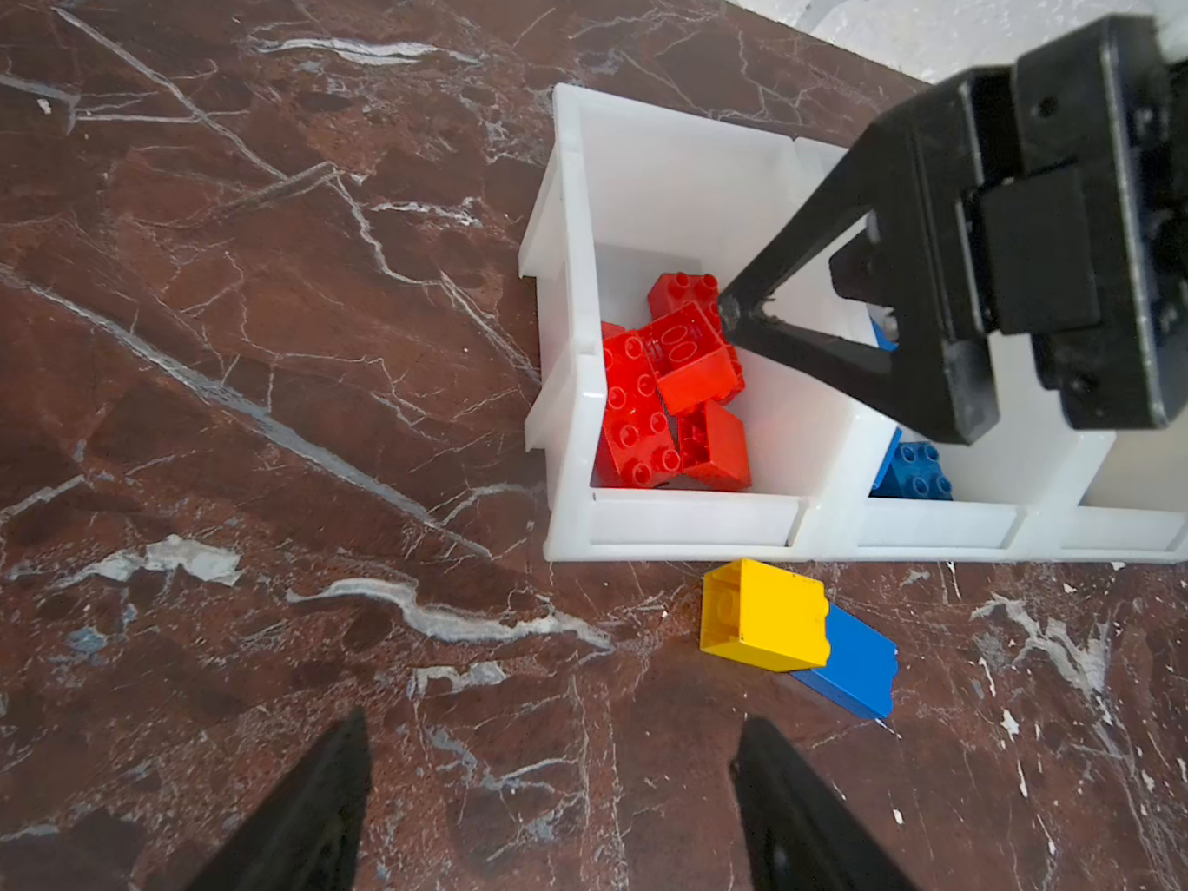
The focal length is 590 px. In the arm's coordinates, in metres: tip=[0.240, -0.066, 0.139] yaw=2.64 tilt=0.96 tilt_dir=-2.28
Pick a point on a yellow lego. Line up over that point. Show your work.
Yellow lego: pixel (764, 613)
Where the gripper would land: (439, 745)
Error right in the image ~ 0.121 m
Error up in the image ~ 0.041 m
Image right, in the arm's axes = (cos(yaw), sin(yaw)) = (cos(2.64), sin(2.64)) = (-0.877, 0.481)
Image up, in the arm's axes = (-sin(yaw), cos(yaw)) = (-0.481, -0.877)
Move = error right * image right + error up * image up = 0.121 * (-0.877, 0.481) + 0.041 * (-0.481, -0.877) = (-0.126, 0.022) m
Goal = tip + move = (0.240, -0.066) + (-0.126, 0.022) = (0.114, -0.044) m
Distance to move = sqrt((-0.126)**2 + 0.022**2) = 0.128 m
Lined up to begin with (within 0.02 m)? 0.128 >= 0.02, so no
